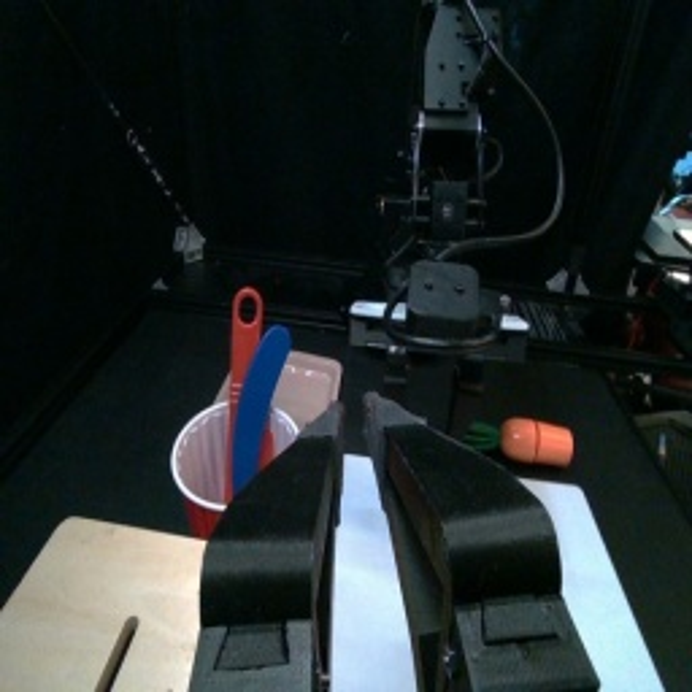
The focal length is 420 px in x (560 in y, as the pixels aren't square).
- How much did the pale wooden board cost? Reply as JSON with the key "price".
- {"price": "can't tell from the photo"}
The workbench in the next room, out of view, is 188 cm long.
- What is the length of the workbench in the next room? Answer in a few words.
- 188 cm
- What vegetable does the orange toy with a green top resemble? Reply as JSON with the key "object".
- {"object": "carrot"}
- What distance is the spot at pixel (506, 141) from the camera at?
- roughly 73.6 cm
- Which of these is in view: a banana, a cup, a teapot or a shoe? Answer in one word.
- Cup
